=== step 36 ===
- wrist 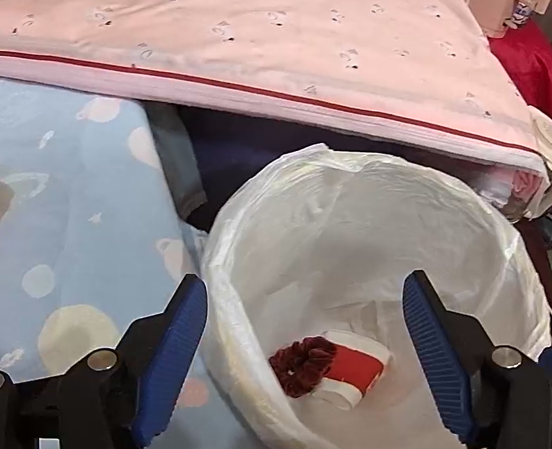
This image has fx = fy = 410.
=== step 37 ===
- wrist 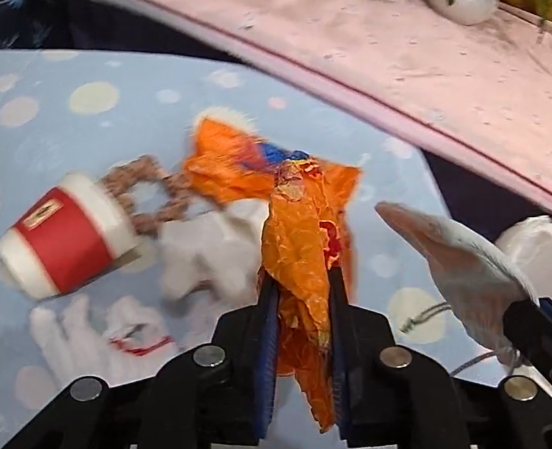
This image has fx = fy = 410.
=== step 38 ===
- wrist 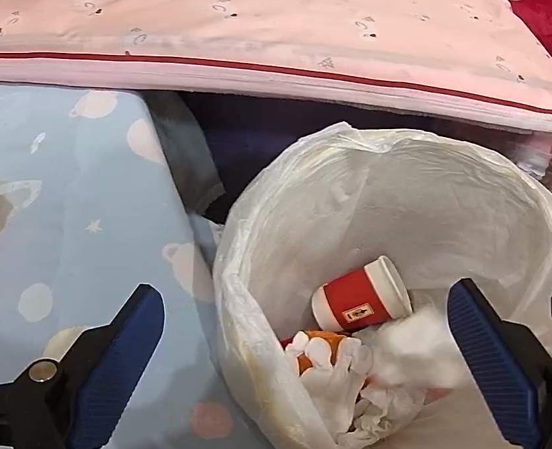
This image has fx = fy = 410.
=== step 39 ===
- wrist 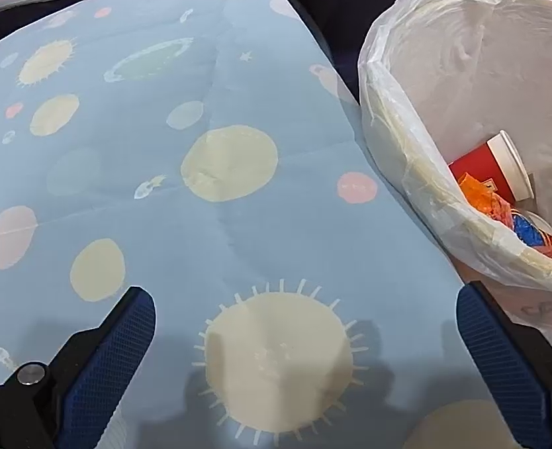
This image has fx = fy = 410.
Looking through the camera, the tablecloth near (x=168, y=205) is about 8.2 inches away.
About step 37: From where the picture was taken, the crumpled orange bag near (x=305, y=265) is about 4.3 inches away.
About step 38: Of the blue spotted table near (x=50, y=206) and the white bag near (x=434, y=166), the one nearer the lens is the blue spotted table.
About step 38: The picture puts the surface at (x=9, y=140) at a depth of 10.2 inches.
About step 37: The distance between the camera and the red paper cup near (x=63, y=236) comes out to 9.5 inches.
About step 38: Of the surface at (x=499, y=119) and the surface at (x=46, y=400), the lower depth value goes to the surface at (x=46, y=400).
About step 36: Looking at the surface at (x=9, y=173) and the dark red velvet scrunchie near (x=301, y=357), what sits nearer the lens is the surface at (x=9, y=173).
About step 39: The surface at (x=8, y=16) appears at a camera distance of 16.4 inches.
